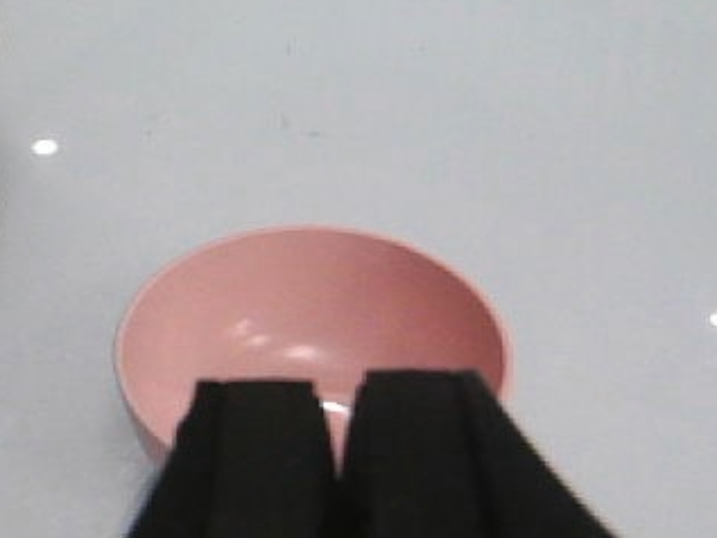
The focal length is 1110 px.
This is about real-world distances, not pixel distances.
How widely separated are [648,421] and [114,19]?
17.45 inches

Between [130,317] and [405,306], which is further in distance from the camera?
[405,306]

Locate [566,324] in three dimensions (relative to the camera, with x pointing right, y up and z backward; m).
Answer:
(0.090, -0.023, -0.490)

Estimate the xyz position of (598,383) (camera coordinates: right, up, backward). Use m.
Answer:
(0.096, -0.045, -0.461)

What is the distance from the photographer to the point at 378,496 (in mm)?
94

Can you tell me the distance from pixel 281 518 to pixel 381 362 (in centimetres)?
35.7

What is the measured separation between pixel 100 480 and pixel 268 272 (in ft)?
0.319

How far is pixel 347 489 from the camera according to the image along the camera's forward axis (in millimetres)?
103

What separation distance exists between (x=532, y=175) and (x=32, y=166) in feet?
0.853

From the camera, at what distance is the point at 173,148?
1.928ft

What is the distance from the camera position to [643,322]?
0.495m

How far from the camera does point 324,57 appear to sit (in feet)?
2.252

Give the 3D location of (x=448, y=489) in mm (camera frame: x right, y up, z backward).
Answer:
(7, -18, -95)

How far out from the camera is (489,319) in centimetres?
39.9

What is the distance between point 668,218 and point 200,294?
26.3 cm

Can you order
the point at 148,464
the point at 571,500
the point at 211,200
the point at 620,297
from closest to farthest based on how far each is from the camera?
the point at 571,500 → the point at 148,464 → the point at 620,297 → the point at 211,200

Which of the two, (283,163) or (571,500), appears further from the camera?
(283,163)

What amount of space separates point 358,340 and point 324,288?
0.082 ft

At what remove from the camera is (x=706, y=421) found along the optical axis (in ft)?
1.471

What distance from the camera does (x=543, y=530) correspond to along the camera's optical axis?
0.086 metres

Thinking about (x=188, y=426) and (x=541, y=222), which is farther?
(x=541, y=222)

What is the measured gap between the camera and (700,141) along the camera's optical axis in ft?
2.055

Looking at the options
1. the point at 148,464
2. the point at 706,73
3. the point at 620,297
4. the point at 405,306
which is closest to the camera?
the point at 148,464
